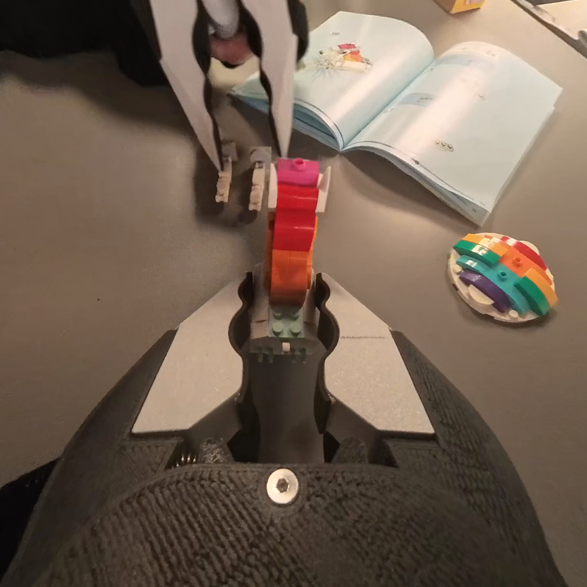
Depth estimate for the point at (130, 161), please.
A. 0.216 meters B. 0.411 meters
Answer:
A
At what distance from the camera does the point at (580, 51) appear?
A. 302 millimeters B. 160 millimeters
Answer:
A
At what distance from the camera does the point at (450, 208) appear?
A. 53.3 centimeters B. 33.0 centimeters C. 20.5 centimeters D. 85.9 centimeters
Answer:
C
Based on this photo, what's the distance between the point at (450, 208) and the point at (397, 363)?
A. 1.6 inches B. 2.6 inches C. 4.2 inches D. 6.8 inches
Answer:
D
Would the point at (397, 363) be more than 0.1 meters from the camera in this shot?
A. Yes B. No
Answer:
B
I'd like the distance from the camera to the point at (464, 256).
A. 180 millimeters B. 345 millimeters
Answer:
A
